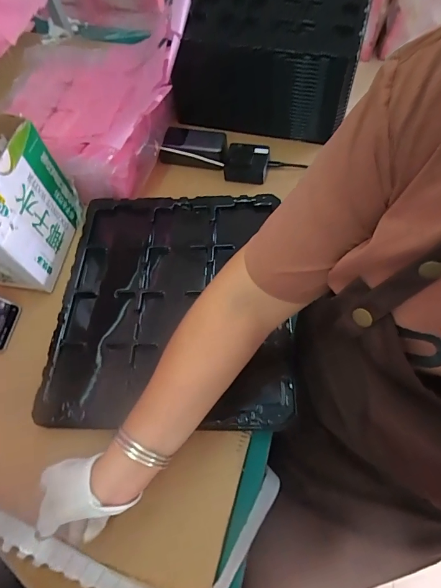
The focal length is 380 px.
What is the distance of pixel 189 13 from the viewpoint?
0.655m

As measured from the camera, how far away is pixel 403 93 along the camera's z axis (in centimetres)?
22.8

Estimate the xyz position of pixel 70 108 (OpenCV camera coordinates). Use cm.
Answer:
(-30.8, -38.3, 76.0)

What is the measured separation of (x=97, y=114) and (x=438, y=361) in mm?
747

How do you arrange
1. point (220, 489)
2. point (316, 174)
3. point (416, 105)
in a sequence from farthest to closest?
point (220, 489)
point (316, 174)
point (416, 105)

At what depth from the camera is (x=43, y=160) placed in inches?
22.77

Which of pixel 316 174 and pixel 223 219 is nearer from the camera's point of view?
pixel 316 174

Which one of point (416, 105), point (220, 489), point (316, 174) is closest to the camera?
point (416, 105)

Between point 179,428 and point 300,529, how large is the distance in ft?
0.735

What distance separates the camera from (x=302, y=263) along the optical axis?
13.00 inches

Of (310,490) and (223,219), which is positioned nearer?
(310,490)

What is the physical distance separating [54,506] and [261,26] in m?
0.802

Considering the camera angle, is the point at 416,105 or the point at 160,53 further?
the point at 160,53

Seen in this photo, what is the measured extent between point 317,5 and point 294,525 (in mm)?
883

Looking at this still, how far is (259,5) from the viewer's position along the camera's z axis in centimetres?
68.9

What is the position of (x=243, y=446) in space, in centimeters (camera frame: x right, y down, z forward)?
(3.1, 19.6, 49.7)

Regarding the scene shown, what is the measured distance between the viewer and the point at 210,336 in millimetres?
382

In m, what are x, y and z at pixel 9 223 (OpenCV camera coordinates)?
(-0.288, -0.097, 0.514)

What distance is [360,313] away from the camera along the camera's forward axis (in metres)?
0.303

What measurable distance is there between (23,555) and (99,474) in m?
0.171

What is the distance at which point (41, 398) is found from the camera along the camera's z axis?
51.1 cm

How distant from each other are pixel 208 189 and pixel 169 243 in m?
0.148

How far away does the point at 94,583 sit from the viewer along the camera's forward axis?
0.437 metres
